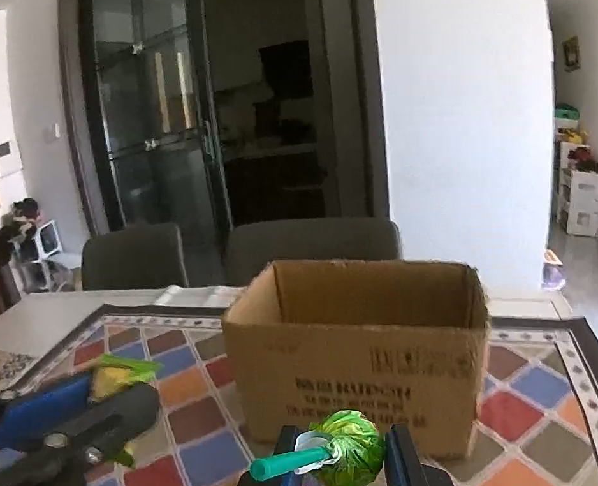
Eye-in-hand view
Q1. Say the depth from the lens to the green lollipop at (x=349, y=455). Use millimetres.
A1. 97 millimetres

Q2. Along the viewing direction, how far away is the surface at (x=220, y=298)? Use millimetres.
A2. 758 millimetres

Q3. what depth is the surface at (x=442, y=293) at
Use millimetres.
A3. 410 millimetres

